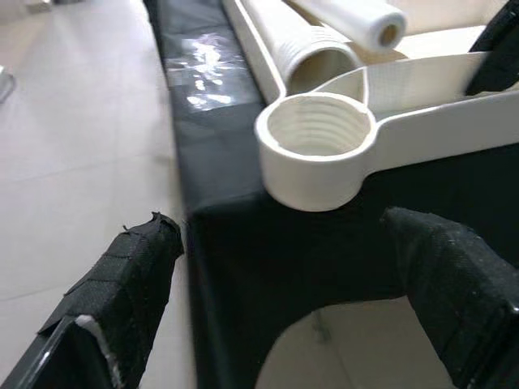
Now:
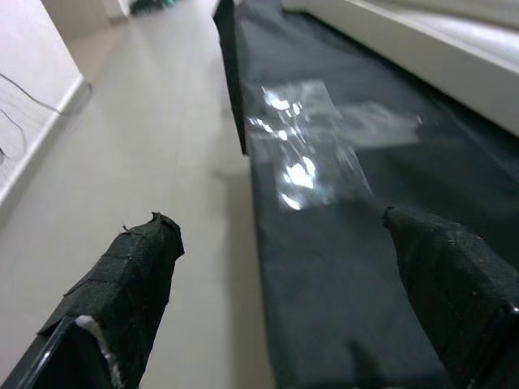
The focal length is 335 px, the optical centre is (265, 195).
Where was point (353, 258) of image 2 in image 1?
[246, 135]
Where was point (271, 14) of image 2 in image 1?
out of view
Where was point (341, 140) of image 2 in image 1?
[244, 68]
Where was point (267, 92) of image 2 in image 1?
[185, 40]
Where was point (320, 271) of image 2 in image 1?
[221, 145]
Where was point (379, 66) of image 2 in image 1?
hidden
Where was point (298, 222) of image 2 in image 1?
[205, 119]
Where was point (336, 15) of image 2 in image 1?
out of view
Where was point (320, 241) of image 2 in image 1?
[222, 128]
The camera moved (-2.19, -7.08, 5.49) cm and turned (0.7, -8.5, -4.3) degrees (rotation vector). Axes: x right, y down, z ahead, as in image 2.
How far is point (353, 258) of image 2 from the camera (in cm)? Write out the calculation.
Same point in image 1: (246, 135)
Lens distortion: small
Without the rotation = (246, 135) rotated by (-0.7, 8.5, 4.3) degrees = (300, 140)
Shift in y = 140 - 258 = -118 px
Pixels from centre = 140 - 195 = -55 px
Depth = (focal length · move down - pixels from centre · move ahead) / shift = (335 · (-7.08) - (-55) · 5.49) / (-118) = (-2371.8 - (-301.95)) / (-118) = -2069.85 / (-118) = 17.5 cm
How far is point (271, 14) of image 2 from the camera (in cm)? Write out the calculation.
Same point in image 1: out of view, so can't triangulate
Depth ≈ 47.0 cm
